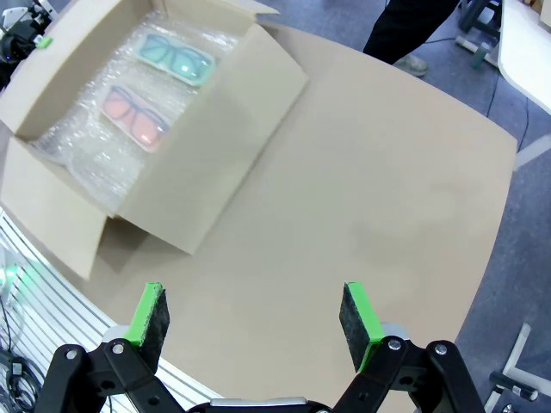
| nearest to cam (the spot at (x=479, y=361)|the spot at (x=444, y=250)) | the spot at (x=444, y=250) |
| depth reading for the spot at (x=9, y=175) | 34 cm |
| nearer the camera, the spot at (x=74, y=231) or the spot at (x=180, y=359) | the spot at (x=74, y=231) |
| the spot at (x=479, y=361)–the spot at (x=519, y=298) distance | 38 cm |
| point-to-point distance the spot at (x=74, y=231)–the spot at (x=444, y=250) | 51 cm |
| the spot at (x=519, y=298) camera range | 117 cm |
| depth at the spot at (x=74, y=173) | 40 cm |
